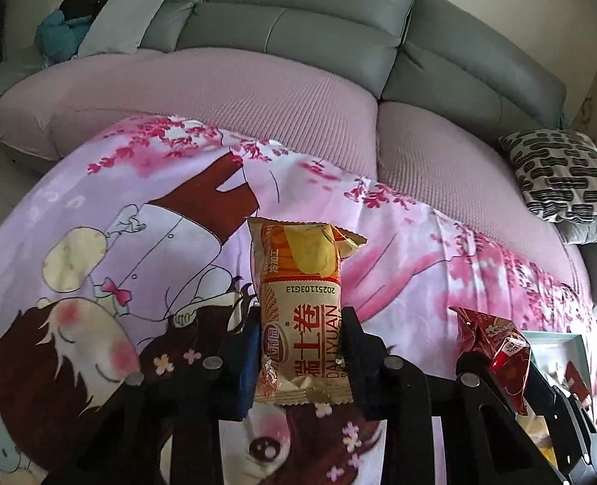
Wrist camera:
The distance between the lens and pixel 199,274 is 18 cm.
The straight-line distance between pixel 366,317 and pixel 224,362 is 14 cm.
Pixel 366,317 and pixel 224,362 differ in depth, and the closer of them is pixel 224,362.
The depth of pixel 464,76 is 63 cm.
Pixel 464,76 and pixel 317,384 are 99 cm apart.
